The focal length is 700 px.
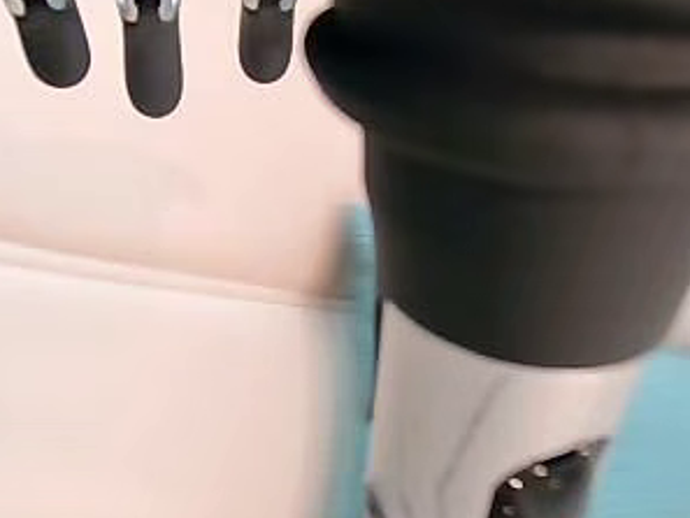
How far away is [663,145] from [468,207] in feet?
0.046

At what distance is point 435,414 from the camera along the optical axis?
0.223ft

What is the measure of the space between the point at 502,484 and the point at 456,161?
0.032 m

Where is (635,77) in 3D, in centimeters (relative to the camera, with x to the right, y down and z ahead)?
(2.0, -1.3, 5.2)

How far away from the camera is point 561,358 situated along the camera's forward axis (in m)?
0.061

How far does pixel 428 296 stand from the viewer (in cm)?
6.3

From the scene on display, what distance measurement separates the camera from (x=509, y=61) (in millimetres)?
51

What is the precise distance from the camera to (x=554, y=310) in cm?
5.9

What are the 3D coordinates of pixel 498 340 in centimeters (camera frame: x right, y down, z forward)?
(1.3, 0.7, 6.1)

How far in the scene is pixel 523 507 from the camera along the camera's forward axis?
0.070 metres

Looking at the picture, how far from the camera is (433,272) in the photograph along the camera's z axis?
6.2cm

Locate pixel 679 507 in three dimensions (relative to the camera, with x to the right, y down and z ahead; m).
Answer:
(0.207, 0.155, 0.480)

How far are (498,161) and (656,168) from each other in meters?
0.011

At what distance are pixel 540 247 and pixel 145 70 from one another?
0.157 m

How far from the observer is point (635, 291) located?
6.0 cm

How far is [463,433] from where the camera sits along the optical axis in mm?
67
